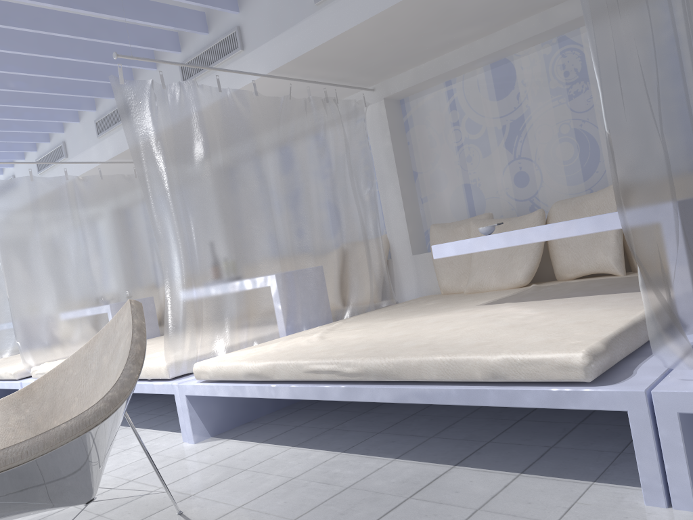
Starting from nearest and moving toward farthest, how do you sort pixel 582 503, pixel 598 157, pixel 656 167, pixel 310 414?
1. pixel 582 503
2. pixel 656 167
3. pixel 310 414
4. pixel 598 157

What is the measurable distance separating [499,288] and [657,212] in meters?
1.96

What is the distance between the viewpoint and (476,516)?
1643 mm

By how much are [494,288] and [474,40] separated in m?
1.60

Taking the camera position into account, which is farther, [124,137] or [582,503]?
[124,137]

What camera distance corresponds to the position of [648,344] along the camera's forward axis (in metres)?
1.98

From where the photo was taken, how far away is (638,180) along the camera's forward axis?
1694 millimetres

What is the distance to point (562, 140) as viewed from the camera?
149 inches

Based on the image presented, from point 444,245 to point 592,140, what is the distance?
1.52m

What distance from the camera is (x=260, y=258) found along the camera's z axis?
350 centimetres

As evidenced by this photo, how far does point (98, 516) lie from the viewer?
219 cm

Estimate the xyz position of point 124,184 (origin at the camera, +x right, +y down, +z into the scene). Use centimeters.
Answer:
(-197, -67, 532)

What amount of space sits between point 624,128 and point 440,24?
6.88 feet

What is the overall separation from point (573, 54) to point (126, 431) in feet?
11.5

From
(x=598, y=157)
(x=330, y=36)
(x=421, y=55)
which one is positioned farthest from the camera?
(x=421, y=55)

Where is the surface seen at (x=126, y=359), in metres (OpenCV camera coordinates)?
(-0.64, 0.29, 1.75)

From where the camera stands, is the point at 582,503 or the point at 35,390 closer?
the point at 582,503

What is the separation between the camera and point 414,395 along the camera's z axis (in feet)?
6.54

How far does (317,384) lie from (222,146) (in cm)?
167

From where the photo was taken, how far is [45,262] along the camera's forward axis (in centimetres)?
474

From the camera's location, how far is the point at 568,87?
372cm

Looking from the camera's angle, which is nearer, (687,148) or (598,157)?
(687,148)

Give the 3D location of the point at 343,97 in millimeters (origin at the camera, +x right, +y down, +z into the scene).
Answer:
(-24, -1259, 4644)
